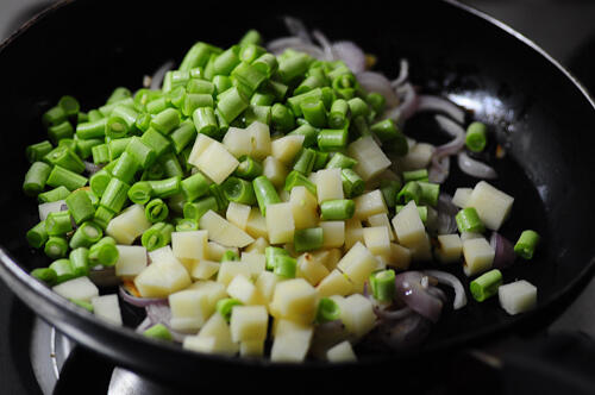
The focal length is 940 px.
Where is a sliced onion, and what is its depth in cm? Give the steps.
Pixel: (418, 295)
Endpoints: (399, 274), (438, 318)
Apparent span = √((438 - 399)² + (318 - 274)²) = 59 px
Physical span ≈ 2.0 cm
Distance = focal length · physical span / apparent span = 940 · 2.0 / 59 = 31.9 cm
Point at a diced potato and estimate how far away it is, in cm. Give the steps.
Pixel: (162, 276)
Endpoints: (137, 288), (185, 267)
Apparent span = √((185 - 137)² + (288 - 267)²) = 52 px
Physical span ≈ 1.7 cm
Distance = focal length · physical span / apparent span = 940 · 1.7 / 52 = 30.7 cm
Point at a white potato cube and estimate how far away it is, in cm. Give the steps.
Pixel: (224, 231)
Endpoints: (200, 218), (248, 244)
Apparent span = √((248 - 200)² + (244 - 218)²) = 55 px
Physical span ≈ 1.8 cm
Distance = focal length · physical span / apparent span = 940 · 1.8 / 55 = 30.8 cm
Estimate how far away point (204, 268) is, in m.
0.310
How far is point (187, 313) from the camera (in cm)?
29.7
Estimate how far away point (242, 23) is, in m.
0.417
